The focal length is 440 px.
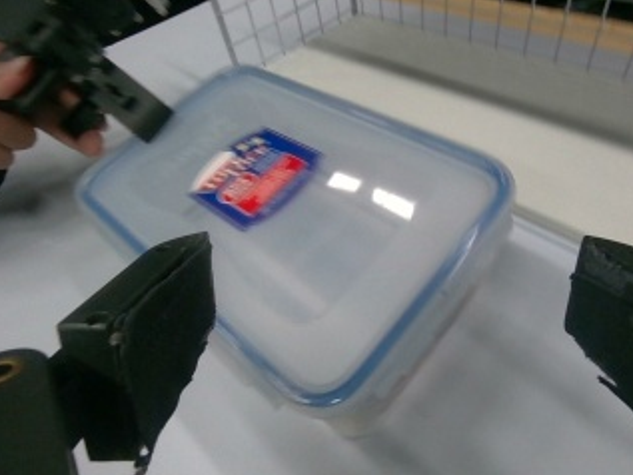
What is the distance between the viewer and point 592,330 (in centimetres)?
8.0

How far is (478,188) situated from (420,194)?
0.079ft

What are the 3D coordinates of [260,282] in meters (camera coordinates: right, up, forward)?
(-0.021, -0.017, 0.169)

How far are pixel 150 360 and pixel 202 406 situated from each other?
0.154 metres

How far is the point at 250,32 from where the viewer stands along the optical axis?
488 mm

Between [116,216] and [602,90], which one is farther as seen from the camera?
[602,90]

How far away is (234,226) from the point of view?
18.8cm

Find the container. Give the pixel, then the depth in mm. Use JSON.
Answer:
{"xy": [324, 248], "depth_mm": 172}

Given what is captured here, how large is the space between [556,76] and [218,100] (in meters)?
0.249

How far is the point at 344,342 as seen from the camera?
147 mm

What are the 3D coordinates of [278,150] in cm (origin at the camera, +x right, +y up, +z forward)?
(-1.8, 4.2, 21.1)

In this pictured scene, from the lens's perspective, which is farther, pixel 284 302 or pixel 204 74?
pixel 204 74

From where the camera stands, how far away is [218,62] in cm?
45.2

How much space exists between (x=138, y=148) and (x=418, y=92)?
0.680 ft

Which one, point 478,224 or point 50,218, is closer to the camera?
point 478,224

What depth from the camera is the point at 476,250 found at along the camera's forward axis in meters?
0.163

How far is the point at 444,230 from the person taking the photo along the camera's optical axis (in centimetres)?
16.8

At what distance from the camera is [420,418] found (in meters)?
0.186
